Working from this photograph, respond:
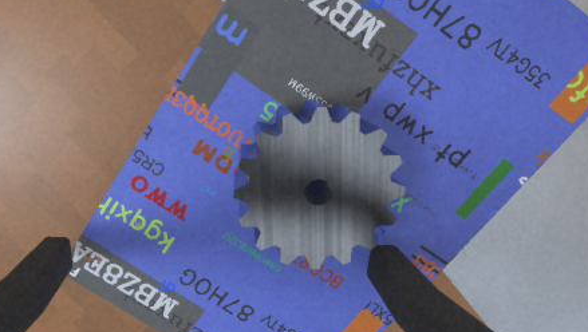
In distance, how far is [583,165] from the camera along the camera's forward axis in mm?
185

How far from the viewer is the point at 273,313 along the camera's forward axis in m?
0.174

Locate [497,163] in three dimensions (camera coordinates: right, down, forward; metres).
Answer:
(0.067, 0.000, 0.170)

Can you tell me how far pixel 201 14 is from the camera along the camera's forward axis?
0.503ft

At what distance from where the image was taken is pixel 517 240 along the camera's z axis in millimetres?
189

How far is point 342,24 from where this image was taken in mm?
152

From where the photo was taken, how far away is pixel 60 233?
16.4 centimetres

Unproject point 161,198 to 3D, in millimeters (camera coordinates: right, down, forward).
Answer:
(-50, 12, 157)

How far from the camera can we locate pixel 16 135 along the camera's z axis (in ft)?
0.503

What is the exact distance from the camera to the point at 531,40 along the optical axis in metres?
0.161
